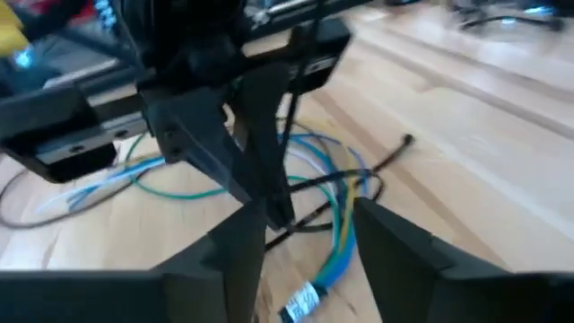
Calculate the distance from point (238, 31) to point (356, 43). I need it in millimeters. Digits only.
299

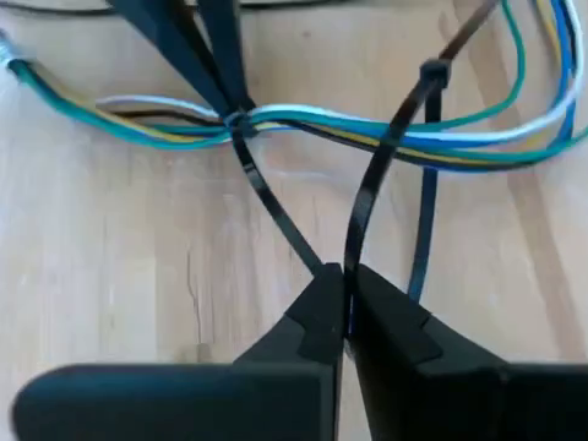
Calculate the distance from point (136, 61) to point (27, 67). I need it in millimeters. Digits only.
48

